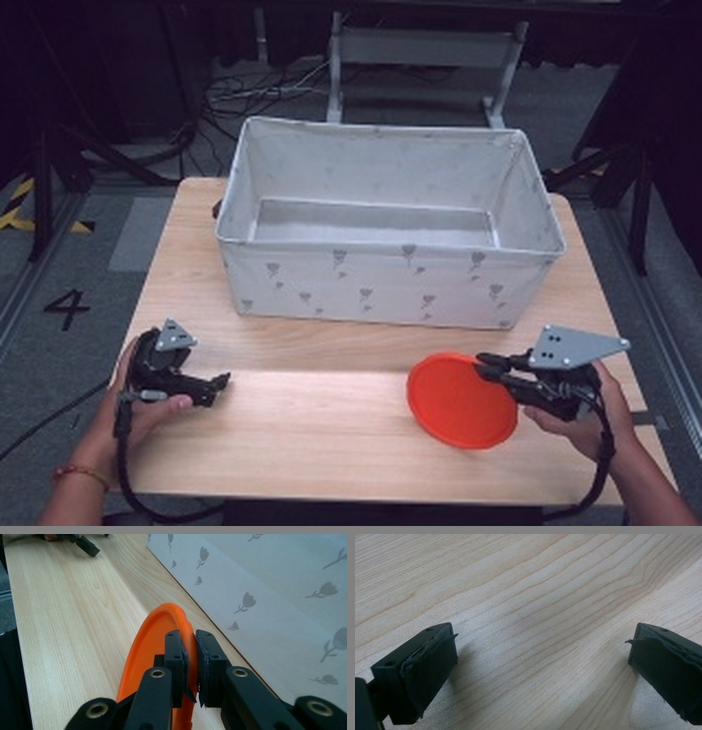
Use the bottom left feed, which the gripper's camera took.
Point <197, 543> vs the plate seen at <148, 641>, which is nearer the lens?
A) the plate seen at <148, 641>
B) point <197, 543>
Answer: A)
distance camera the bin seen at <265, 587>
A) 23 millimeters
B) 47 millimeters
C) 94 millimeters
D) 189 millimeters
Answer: D)
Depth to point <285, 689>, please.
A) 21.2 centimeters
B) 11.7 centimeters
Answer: A)
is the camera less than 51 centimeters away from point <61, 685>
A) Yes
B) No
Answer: A)
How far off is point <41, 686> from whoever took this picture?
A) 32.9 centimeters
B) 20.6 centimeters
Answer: B)
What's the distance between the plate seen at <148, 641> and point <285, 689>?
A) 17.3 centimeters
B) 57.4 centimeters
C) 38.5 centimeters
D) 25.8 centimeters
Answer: A)
